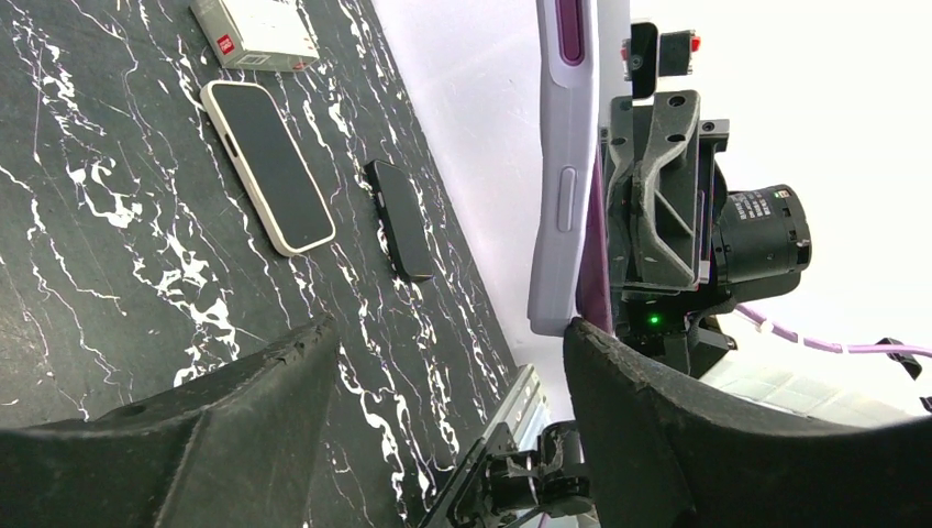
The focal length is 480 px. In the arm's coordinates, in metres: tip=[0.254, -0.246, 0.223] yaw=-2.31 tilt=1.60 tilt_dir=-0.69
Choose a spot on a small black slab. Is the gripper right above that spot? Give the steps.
Small black slab: pixel (401, 219)
Spot straight below the gripper: (449, 325)
Error right in the image ~ 0.189 m (as if seen from straight overhead; perspective puts the point's pixel left of the landing spot)
Error up in the image ~ 0.348 m
Image right, in the arm's axes = (cos(yaw), sin(yaw)) = (cos(-2.31), sin(-2.31)) = (-0.674, -0.739)
Image up, in the arm's axes = (-sin(yaw), cos(yaw)) = (0.739, -0.674)
Move = error right * image right + error up * image up = 0.189 * (-0.674, -0.739) + 0.348 * (0.739, -0.674) = (0.130, -0.374) m
Goal = tip + move = (0.254, -0.246) + (0.130, -0.374) = (0.384, -0.620) m
Length of the move = sqrt(0.130**2 + (-0.374)**2) = 0.396 m
Lined up (within 0.02 m)? 0.396 >= 0.02, so no
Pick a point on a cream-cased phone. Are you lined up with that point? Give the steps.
Cream-cased phone: pixel (269, 165)
Spot straight below the gripper: (449, 325)
Error right in the image ~ 0.016 m (as if seen from straight overhead; perspective puts the point's pixel left of the landing spot)
Error up in the image ~ 0.247 m
Image right, in the arm's axes = (cos(yaw), sin(yaw)) = (cos(-2.31), sin(-2.31)) = (-0.674, -0.739)
Image up, in the arm's axes = (-sin(yaw), cos(yaw)) = (0.739, -0.674)
Move = error right * image right + error up * image up = 0.016 * (-0.674, -0.739) + 0.247 * (0.739, -0.674) = (0.172, -0.178) m
Goal = tip + move = (0.254, -0.246) + (0.172, -0.178) = (0.426, -0.424) m
Length of the move = sqrt(0.172**2 + (-0.178)**2) = 0.248 m
Lined up (within 0.02 m)? 0.248 >= 0.02, so no
